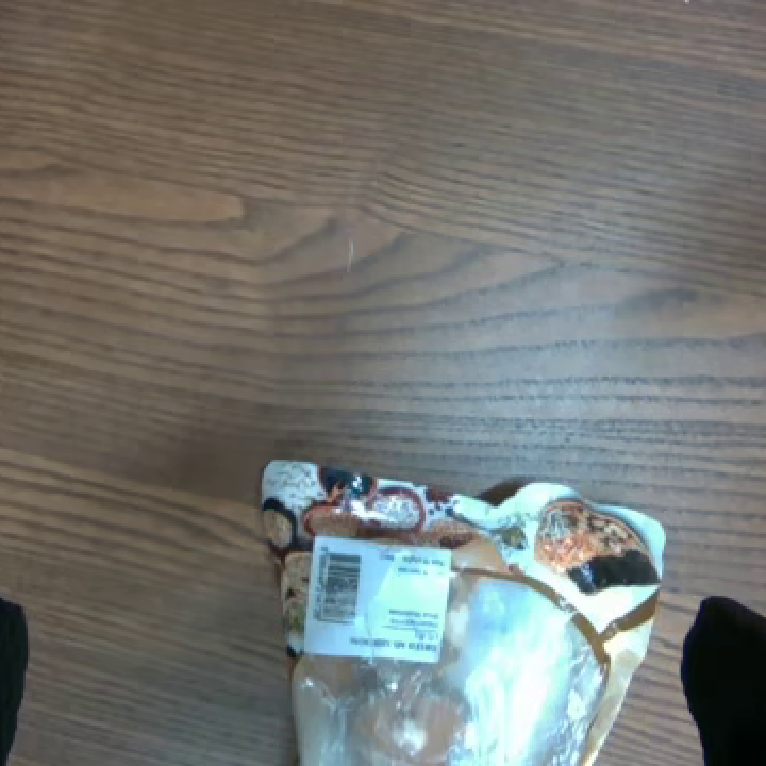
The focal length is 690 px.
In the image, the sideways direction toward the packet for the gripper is right.
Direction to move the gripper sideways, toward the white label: right.
